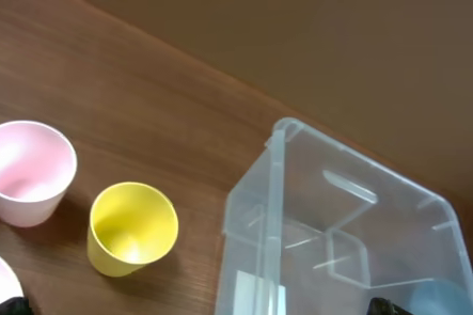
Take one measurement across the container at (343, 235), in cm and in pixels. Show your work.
True size ~ 28.7 cm
Edges: (223, 251), (466, 251)
Apparent size = 466 - 223 = 243 px
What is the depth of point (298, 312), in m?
0.42
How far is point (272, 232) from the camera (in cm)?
29.3
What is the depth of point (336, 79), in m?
0.56
